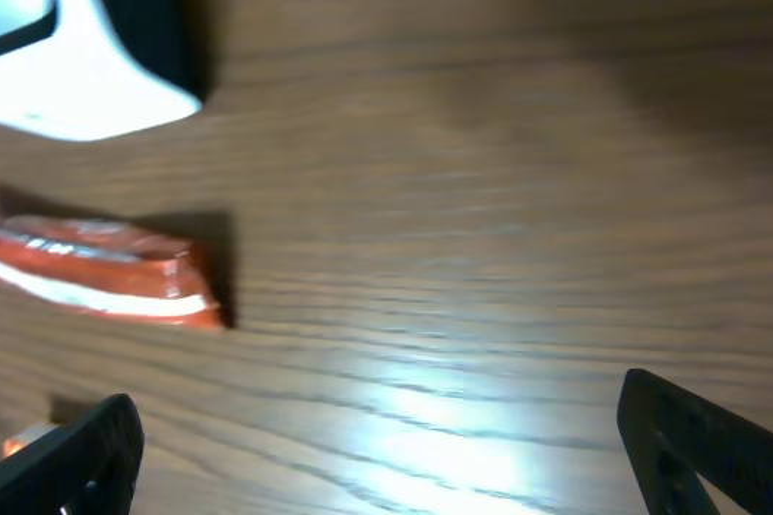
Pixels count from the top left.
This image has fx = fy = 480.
In the left-right direction, the white barcode scanner is displaced from the claw by 4.2 in left.
Seen from the camera, the white barcode scanner lies at a depth of 6.4 in.
